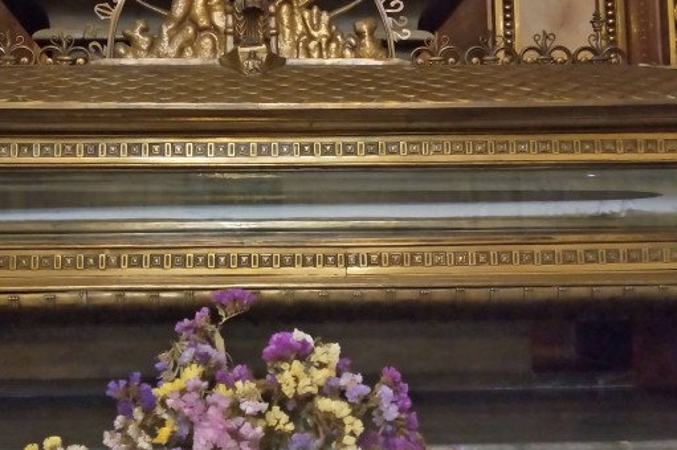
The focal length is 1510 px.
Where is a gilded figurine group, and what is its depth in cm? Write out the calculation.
Location: (248, 16)
Edges: (123, 32), (375, 21)
Span in pixels = √((375 − 123)² + (32 − 21)²) = 252 px
True span ≈ 41.9 cm
Distance from the camera = focal length × true span ÷ span in pixels = 1510 × 41.9 ÷ 252 = 251.1 cm
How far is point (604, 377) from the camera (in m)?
2.580
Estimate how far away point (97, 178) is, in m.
2.130
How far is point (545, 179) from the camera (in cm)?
215.0
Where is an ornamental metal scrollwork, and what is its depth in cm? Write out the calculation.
Location: (525, 53)
Edges: (414, 53), (620, 48)
Span in pixels = √((620 − 414)² + (53 − 48)²) = 206 px
True span ≈ 35.9 cm
Distance from the camera = focal length × true span ÷ span in pixels = 1510 × 35.9 ÷ 206 = 263.2 cm
